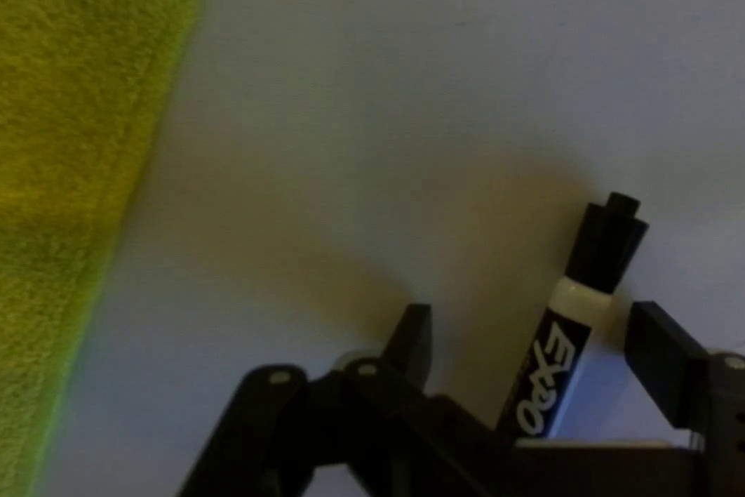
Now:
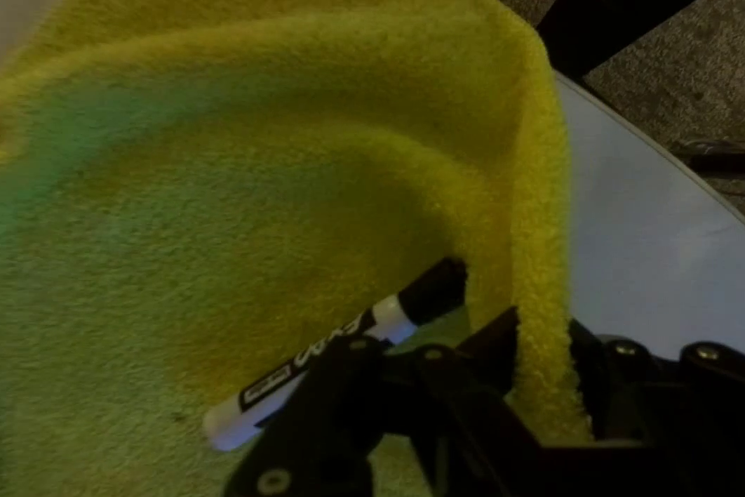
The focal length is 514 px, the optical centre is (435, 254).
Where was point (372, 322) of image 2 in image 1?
moved
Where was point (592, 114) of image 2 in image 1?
out of view
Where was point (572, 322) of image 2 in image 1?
on the gripper
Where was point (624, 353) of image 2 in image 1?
on the gripper
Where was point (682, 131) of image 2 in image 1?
out of view
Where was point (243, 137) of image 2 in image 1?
out of view
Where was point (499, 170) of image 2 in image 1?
out of view
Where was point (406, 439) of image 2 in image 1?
on the gripper
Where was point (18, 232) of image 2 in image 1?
out of view
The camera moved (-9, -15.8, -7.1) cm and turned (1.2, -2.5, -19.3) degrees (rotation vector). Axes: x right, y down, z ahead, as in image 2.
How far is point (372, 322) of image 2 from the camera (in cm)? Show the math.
In image 1: it moved, so can't triangulate
Estimated depth ≈ 18.4 cm
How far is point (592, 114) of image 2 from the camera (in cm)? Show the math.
In image 1: out of view, so can't triangulate
Estimated depth ≈ 19.2 cm
